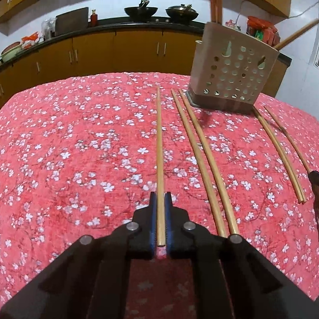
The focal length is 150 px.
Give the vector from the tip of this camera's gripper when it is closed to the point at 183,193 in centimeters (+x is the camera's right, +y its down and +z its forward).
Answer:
(2.2, -0.4, 0.5)

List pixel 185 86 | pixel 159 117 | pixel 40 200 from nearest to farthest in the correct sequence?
pixel 40 200 < pixel 159 117 < pixel 185 86

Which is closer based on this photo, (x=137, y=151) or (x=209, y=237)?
(x=209, y=237)

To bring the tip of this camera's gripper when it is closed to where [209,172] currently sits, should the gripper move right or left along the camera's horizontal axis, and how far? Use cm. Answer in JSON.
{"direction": "right", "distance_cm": 5.3}

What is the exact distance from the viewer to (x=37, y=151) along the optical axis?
0.149 metres

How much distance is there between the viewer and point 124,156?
0.513 feet

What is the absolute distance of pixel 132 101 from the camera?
0.228 meters

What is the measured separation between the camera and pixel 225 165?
0.527ft

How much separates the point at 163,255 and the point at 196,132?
150mm

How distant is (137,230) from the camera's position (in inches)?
2.96

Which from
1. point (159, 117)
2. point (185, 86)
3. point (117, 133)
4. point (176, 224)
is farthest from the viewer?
point (185, 86)

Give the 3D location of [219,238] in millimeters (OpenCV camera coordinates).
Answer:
(34, 45, 72)

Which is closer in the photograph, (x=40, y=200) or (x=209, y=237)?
(x=209, y=237)

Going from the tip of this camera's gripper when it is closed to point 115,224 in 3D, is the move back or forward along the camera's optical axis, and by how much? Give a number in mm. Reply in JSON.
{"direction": "back", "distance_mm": 19}

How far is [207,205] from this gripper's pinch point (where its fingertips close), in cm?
4.3

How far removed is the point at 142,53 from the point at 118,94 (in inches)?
43.68

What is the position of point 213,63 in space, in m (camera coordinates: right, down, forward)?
(0.076, -0.136, 0.172)

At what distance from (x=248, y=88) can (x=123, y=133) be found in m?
0.216

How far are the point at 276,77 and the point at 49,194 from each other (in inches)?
83.09

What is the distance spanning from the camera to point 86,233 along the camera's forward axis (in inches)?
4.03

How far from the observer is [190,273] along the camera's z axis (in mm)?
90

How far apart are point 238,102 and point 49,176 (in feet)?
0.983

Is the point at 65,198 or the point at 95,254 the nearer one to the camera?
the point at 95,254

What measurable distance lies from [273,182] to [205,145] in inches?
4.08

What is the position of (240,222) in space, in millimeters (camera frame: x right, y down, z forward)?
(76, 59, 119)

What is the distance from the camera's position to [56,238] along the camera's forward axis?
94 mm

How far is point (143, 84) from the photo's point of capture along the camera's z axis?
10.66 inches
